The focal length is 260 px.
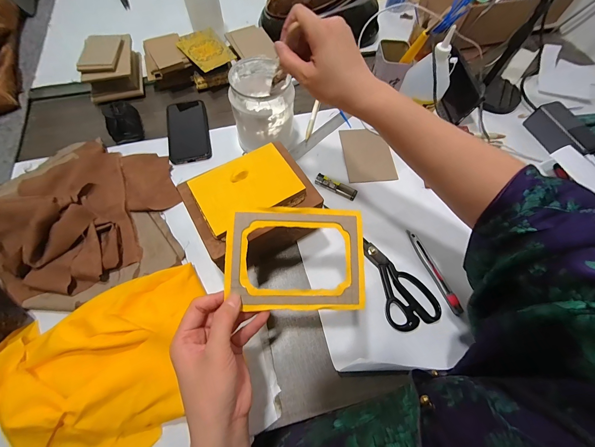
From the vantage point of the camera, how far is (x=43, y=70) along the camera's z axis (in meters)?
0.618

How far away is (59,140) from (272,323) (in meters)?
0.574

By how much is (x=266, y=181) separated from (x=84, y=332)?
1.045ft

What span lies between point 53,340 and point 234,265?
289mm

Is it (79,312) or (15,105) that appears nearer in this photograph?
(79,312)

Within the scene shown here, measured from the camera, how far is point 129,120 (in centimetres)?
53.2

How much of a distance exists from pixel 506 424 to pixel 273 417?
265 mm

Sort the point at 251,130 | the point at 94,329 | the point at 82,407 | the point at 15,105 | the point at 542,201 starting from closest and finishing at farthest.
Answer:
the point at 542,201
the point at 82,407
the point at 94,329
the point at 251,130
the point at 15,105

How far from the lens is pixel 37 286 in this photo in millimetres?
392

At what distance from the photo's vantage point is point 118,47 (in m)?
0.567

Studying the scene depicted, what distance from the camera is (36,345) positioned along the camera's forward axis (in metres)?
0.348

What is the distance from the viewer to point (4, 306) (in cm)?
35.8

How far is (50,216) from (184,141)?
0.257 meters

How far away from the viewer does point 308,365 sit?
1.241 feet

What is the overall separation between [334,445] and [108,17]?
1.059 m

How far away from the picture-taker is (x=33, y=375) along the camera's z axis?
32.9 centimetres

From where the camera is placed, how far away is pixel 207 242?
35.4 centimetres

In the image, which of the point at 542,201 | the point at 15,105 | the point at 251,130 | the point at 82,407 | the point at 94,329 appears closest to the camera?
the point at 542,201

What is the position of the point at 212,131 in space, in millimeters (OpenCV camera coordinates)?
(-183, -199, 565)

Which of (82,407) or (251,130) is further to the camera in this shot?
(251,130)

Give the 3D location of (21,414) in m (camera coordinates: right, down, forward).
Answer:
(-0.314, 0.218, 0.297)

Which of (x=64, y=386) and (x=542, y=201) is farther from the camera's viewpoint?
(x=64, y=386)

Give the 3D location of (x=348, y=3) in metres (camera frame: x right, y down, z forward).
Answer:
(0.126, -0.540, 0.641)
